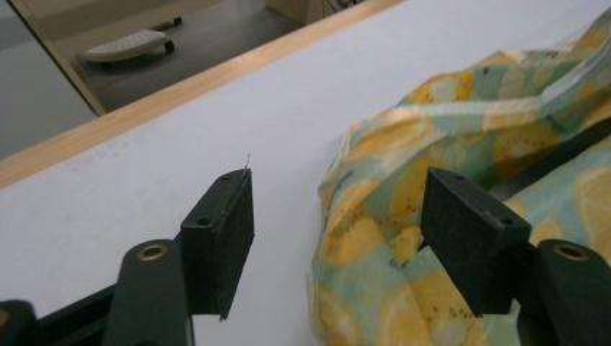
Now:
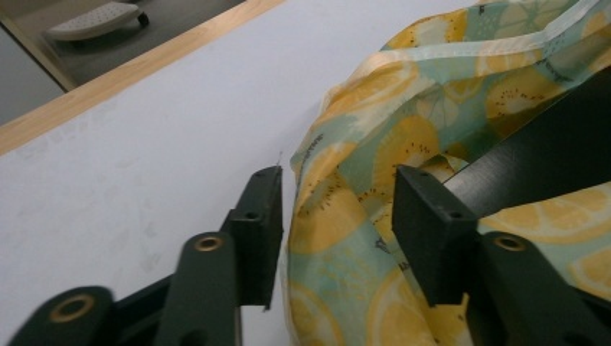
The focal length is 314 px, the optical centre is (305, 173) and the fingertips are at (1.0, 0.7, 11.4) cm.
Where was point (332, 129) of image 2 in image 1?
[360, 167]
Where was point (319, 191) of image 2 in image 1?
[348, 217]
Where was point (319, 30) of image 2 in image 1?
[341, 73]
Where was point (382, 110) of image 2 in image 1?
[402, 155]
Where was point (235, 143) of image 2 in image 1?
[263, 169]
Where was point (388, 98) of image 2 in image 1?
[407, 146]
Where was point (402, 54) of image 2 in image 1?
[420, 109]
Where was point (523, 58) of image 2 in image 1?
[523, 117]
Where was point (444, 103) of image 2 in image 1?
[454, 147]
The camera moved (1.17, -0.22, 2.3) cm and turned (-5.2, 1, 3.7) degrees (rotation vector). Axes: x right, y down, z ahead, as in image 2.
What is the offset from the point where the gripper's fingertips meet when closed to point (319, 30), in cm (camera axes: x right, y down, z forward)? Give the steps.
Same point in image 1: (341, 73)
Lens distortion: small
Corrected for the turn = (341, 73) rotated by (5.2, -1, -3.7) degrees = (329, 39)
Disparity in x = 329 - 319 = 10 px
Pixels from centre = 329 - 305 = 24 px
Depth = (focal length * move right - pixels from centre * move ahead) / disparity = (314 * 1.17 - 24 * 2.3) / 10 = (367.38 - 55.2) / 10 = 312.18 / 10 = 31.2 cm
Right of the camera = (x - centre x) * depth / focal length = (319 - 305) * 31.2 / 314 = 1.4 cm
Down from the camera = (y - centre y) * depth / focal length = (30 - 173) * 31.2 / 314 = -14.2 cm
From the fingertips = (right, down, depth) - fingertips = (1.4, -14.2, 31.2) - (1.0, 0.7, 11.4) = (0.4, -14.9, 19.8) cm
Between the fingers? no
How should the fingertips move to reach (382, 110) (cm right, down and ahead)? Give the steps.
Same point in image 1: (402, 155)
Lens distortion: small
Corrected for the turn = (402, 155) rotated by (5.2, -1, -3.7) degrees = (395, 120)
Disparity in x = 395 - 382 = 13 px
Pixels from centre = 395 - 305 = 90 px
Depth = (focal length * move right - pixels from centre * move ahead) / disparity = (314 * 1.17 - 90 * 2.3) / 13 = (367.38 - 207) / 13 = 160.38 / 13 = 12.3 cm
Right of the camera = (x - centre x) * depth / focal length = (382 - 305) * 12.3 / 314 = 3.0 cm
Down from the camera = (y - centre y) * depth / focal length = (110 - 173) * 12.3 / 314 = -2.5 cm
From the fingertips = (right, down, depth) - fingertips = (3.0, -2.5, 12.3) - (1.0, 0.7, 11.4) = (2.0, -3.2, 0.9) cm
Between the fingers? no
